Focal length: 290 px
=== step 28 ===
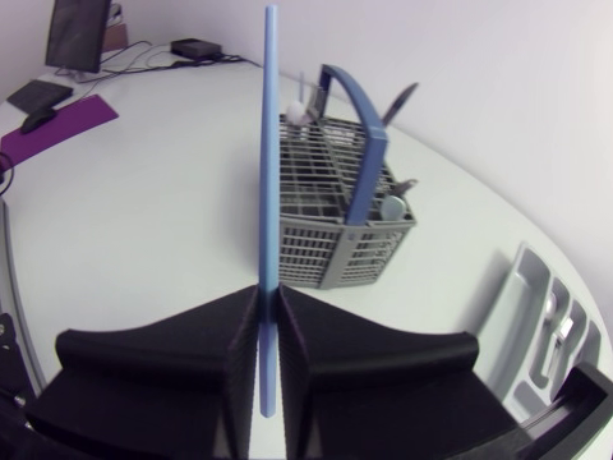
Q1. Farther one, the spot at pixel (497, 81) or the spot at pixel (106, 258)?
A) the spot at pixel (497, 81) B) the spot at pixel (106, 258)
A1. A) the spot at pixel (497, 81)

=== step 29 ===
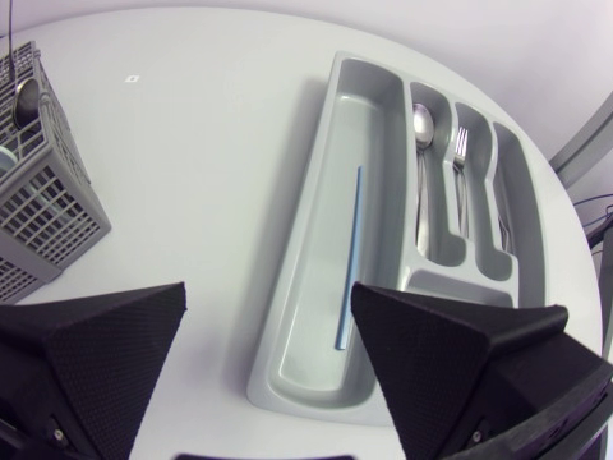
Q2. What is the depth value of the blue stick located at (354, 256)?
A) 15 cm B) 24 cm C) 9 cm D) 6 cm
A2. B) 24 cm

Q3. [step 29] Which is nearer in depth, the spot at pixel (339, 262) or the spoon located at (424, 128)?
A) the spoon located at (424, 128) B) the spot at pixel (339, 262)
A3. B) the spot at pixel (339, 262)

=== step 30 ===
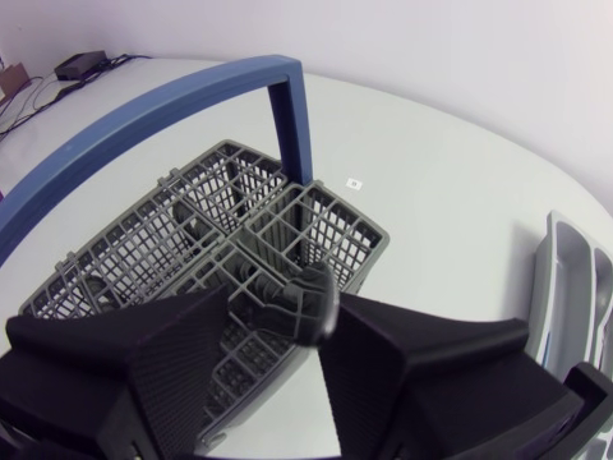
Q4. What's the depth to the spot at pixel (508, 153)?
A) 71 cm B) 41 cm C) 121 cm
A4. B) 41 cm

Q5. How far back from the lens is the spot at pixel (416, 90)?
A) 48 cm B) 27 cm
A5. A) 48 cm

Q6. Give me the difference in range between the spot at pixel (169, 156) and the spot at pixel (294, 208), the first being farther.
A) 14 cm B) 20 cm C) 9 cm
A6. B) 20 cm

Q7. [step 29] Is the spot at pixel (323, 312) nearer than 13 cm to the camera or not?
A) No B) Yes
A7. A) No

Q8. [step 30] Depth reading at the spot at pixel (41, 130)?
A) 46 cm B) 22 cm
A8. A) 46 cm

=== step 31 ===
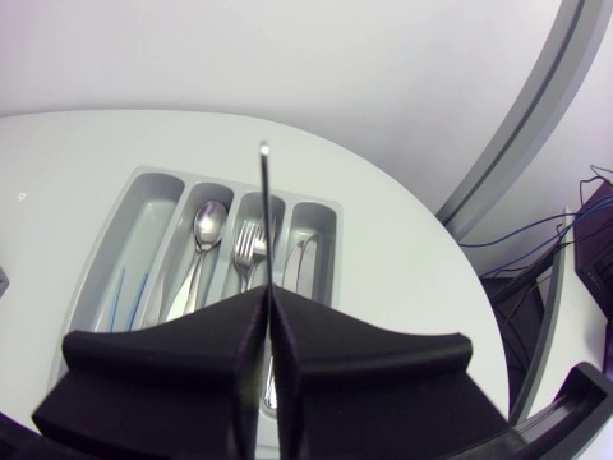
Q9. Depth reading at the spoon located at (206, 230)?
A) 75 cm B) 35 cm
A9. B) 35 cm

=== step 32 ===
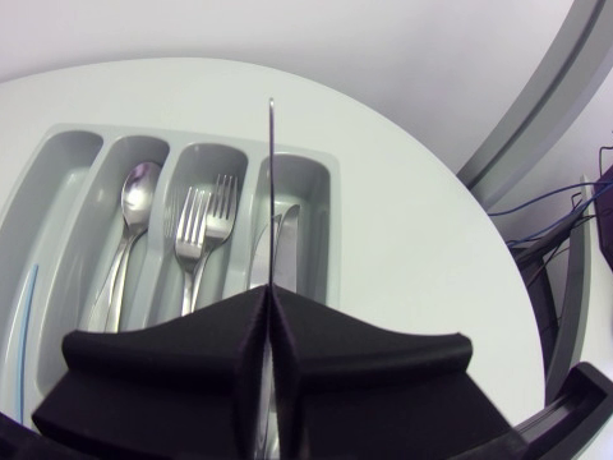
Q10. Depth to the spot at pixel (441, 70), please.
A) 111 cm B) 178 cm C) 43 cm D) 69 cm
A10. C) 43 cm

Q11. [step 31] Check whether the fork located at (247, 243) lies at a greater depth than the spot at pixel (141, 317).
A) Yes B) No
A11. A) Yes

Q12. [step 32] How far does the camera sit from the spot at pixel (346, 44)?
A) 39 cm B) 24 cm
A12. A) 39 cm

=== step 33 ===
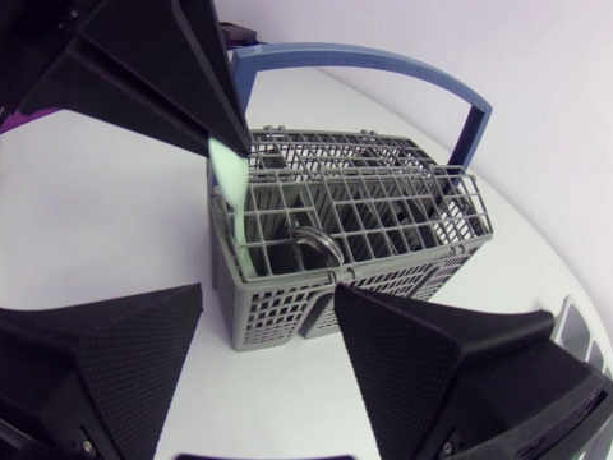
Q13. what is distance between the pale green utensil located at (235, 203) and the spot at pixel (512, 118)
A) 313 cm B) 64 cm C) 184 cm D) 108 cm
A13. B) 64 cm

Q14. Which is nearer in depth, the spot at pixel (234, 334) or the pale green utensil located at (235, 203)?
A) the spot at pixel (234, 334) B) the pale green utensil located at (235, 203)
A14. B) the pale green utensil located at (235, 203)

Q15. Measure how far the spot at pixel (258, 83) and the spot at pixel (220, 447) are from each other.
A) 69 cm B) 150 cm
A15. A) 69 cm

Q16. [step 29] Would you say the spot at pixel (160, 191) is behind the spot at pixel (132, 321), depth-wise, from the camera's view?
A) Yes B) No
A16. A) Yes

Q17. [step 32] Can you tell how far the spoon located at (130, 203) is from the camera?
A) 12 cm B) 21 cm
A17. B) 21 cm

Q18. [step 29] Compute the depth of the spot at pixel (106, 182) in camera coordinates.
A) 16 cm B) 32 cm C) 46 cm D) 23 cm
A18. D) 23 cm

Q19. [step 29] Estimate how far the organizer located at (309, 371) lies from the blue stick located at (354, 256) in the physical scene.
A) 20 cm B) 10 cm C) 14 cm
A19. B) 10 cm

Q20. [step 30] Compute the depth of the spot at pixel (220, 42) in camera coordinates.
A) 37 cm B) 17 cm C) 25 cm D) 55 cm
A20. D) 55 cm

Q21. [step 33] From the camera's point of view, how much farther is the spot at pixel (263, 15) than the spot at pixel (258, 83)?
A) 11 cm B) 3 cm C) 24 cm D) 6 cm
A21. C) 24 cm

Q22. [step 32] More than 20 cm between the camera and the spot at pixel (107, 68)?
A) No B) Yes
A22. B) Yes

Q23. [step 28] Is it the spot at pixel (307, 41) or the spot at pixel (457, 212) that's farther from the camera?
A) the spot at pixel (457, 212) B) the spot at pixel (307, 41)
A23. B) the spot at pixel (307, 41)

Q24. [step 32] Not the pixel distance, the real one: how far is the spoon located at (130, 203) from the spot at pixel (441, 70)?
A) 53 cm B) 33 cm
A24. A) 53 cm

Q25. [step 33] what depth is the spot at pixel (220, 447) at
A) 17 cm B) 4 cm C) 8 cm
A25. A) 17 cm

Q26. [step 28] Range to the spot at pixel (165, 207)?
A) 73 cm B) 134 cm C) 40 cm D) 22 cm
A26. C) 40 cm

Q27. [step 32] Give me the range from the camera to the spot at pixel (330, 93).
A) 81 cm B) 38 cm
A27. B) 38 cm

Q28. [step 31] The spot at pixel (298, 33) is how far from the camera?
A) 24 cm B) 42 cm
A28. B) 42 cm

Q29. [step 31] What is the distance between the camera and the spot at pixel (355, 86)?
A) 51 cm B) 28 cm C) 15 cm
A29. A) 51 cm

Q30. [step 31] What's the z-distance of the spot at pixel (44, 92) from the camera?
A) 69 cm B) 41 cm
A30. B) 41 cm

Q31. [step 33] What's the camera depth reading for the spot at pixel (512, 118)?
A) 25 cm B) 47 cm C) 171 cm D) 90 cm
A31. B) 47 cm

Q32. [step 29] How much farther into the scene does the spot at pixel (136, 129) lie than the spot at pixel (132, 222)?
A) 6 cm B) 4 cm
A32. B) 4 cm

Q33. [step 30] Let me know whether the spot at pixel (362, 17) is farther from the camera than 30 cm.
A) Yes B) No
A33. A) Yes

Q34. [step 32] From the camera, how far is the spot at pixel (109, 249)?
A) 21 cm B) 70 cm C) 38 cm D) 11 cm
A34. A) 21 cm

